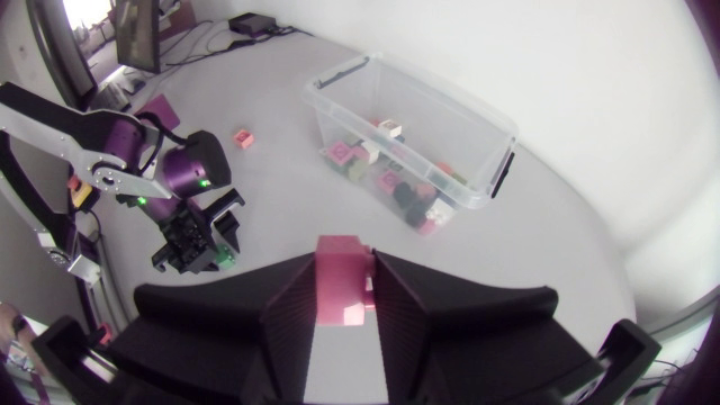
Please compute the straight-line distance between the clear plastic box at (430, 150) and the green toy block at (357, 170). 153 mm
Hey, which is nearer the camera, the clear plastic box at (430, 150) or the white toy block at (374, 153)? the white toy block
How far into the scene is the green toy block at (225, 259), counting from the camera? 341 mm
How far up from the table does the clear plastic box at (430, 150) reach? 178 mm
